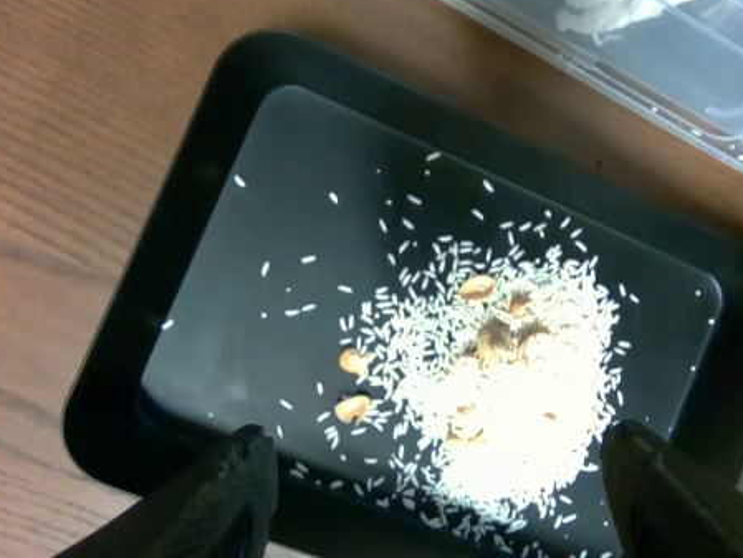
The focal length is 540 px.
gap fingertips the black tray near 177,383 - 0.185 m
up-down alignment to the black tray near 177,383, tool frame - down 0.082 m
